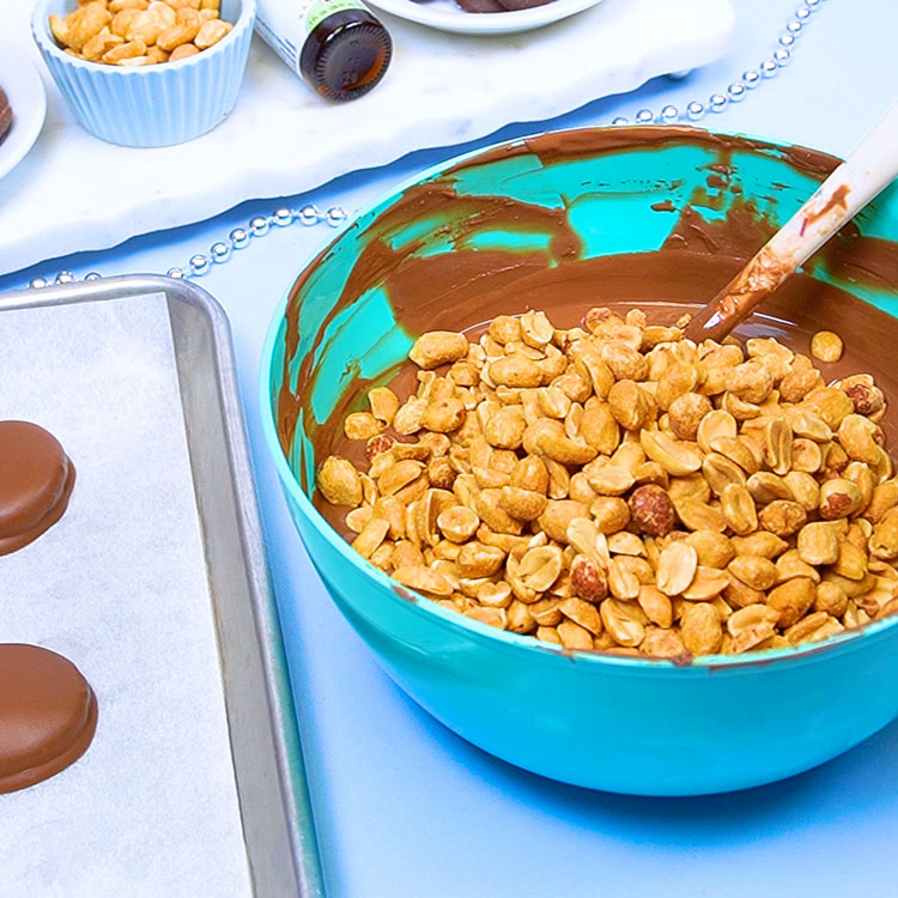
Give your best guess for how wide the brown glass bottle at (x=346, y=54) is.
Approx. 4.5 cm
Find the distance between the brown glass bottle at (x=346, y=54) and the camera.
Approx. 91.5 cm
